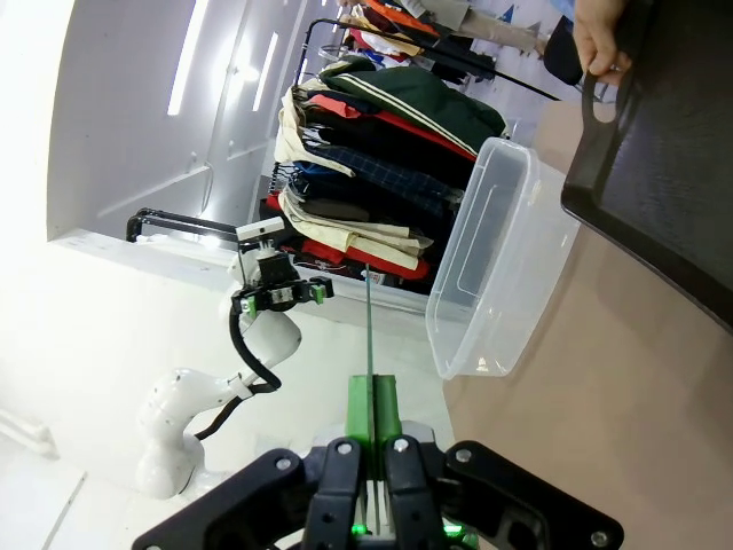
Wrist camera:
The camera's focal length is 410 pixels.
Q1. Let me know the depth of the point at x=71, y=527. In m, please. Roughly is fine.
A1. About 1.98 meters from the camera.

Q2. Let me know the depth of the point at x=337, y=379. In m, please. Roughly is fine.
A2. About 1.95 meters from the camera.

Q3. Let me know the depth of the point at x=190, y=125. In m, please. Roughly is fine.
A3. About 3.22 meters from the camera.

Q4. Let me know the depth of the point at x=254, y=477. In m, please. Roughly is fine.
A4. About 0.10 meters from the camera.

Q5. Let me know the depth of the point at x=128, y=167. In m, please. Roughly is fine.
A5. About 2.38 meters from the camera.

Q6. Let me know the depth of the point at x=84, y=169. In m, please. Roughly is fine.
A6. About 1.85 meters from the camera.

